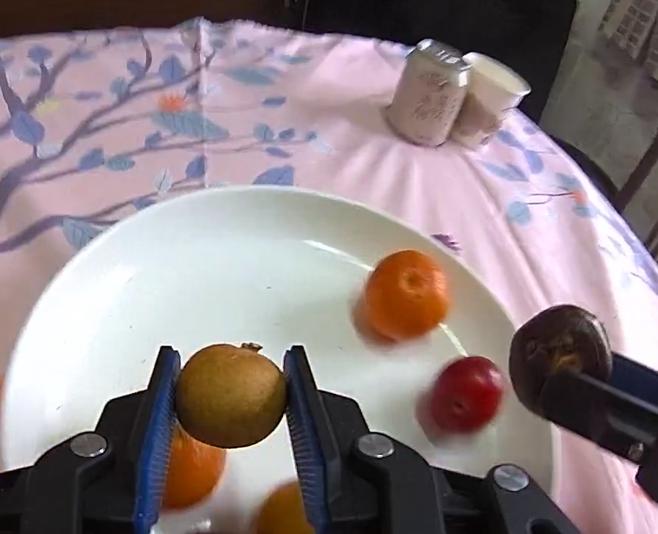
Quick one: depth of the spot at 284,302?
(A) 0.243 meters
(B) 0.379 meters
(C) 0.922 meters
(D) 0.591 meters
A
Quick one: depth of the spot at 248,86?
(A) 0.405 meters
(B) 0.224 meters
A
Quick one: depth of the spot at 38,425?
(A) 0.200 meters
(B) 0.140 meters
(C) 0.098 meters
B
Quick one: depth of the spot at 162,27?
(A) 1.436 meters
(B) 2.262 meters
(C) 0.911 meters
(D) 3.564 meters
C
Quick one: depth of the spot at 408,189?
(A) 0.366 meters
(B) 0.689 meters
A
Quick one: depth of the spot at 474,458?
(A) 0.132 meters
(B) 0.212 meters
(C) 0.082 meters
B
